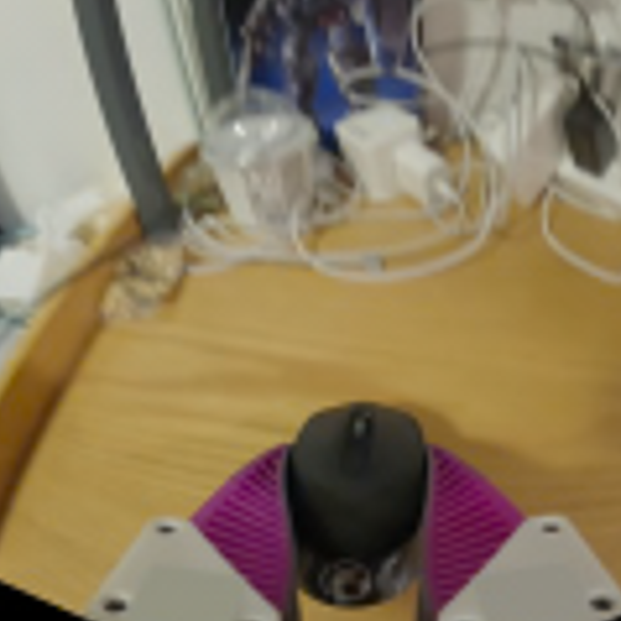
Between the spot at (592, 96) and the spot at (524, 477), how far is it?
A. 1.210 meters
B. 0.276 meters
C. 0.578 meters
B
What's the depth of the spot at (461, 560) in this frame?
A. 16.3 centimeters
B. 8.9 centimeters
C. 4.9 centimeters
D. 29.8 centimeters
B
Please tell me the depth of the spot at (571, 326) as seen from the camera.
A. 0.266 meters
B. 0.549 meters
A
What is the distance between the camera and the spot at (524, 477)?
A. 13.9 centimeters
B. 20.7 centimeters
B
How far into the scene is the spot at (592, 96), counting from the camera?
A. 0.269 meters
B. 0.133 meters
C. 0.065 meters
A
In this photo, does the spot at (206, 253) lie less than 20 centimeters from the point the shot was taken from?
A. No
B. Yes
A
